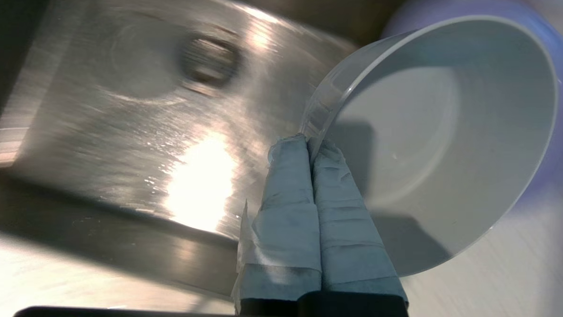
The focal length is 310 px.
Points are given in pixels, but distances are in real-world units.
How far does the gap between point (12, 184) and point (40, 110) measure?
0.380ft

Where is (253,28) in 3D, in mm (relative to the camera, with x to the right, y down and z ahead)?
(-47, -219, 516)

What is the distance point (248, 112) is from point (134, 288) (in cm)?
31.9

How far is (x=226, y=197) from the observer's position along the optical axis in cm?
46.4

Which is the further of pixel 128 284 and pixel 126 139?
pixel 126 139

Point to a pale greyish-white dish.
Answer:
(446,133)

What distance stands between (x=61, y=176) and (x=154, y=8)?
301 millimetres

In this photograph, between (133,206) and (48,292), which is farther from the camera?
(133,206)

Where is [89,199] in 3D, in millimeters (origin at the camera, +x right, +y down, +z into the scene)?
(-281, 60, 441)

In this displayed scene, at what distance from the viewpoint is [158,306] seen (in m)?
0.243

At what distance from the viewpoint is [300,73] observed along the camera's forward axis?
1.705 ft

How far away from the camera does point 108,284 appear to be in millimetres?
239

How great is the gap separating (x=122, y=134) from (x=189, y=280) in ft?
0.960

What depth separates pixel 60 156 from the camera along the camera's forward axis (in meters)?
0.447

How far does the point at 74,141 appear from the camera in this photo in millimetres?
454

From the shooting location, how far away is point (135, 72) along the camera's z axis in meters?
0.480

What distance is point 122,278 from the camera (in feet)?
0.794
